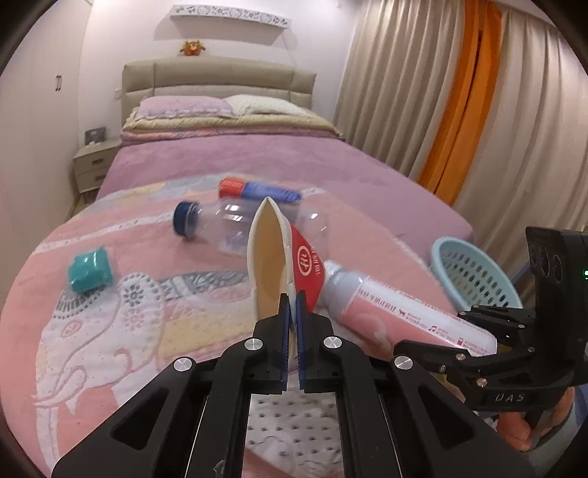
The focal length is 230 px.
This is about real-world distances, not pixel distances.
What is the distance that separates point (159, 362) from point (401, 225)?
2.687 feet

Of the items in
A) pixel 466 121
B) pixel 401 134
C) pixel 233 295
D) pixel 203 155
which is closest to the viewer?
pixel 233 295

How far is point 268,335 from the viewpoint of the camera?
8.4cm

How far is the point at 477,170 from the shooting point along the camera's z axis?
1.215 meters

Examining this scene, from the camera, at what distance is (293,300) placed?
0.361 ft

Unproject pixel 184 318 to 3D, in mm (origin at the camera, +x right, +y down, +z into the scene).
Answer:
(-93, 62, 168)

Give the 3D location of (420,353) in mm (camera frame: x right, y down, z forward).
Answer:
(82, 72, 119)

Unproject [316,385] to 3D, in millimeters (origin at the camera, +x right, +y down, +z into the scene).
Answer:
(7, 48, 65)

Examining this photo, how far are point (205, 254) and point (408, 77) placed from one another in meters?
2.227

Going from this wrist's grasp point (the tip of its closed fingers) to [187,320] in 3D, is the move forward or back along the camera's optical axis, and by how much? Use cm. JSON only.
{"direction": "forward", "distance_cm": 3.7}

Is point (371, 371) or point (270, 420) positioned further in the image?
point (270, 420)

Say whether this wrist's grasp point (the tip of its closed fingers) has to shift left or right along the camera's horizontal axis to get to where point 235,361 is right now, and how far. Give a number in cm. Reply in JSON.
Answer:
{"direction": "left", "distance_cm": 2.0}

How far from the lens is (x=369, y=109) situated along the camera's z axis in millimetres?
1910

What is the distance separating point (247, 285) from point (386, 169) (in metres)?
1.406

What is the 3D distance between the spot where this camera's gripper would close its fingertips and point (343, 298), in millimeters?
48

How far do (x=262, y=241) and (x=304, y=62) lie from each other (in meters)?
2.543

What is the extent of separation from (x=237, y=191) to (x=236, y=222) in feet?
0.128

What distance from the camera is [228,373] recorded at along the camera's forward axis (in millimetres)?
61

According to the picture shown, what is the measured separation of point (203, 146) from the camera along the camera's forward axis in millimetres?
1054

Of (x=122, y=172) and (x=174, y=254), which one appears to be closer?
(x=174, y=254)

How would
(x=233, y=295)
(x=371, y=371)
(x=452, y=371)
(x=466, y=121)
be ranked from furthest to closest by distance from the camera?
(x=466, y=121)
(x=233, y=295)
(x=452, y=371)
(x=371, y=371)

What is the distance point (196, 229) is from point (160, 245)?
0.048 meters

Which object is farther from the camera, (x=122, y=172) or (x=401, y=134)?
(x=401, y=134)

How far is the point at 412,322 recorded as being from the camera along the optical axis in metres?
0.135

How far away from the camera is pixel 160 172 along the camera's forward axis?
2.499 feet

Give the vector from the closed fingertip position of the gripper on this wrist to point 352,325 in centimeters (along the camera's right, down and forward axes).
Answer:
(4.3, 2.6, 2.8)

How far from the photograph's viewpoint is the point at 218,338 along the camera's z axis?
0.162 meters
